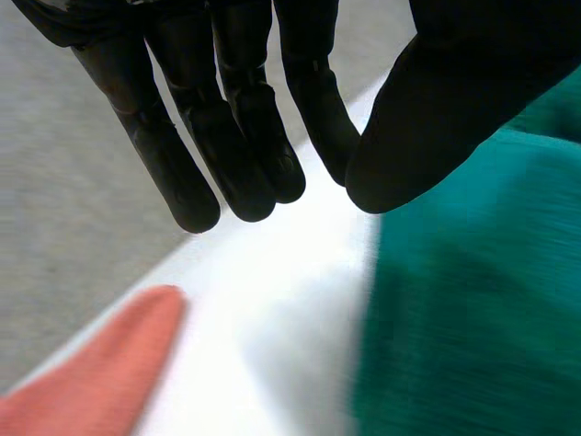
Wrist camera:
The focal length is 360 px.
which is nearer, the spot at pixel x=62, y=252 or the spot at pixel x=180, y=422 the spot at pixel x=180, y=422
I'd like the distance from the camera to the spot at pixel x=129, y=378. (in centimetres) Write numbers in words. twenty-seven centimetres
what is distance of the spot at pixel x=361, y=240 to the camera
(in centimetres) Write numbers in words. twenty-seven centimetres
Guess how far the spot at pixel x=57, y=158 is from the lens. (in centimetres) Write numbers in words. fifty-four centimetres
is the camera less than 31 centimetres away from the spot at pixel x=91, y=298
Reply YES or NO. NO
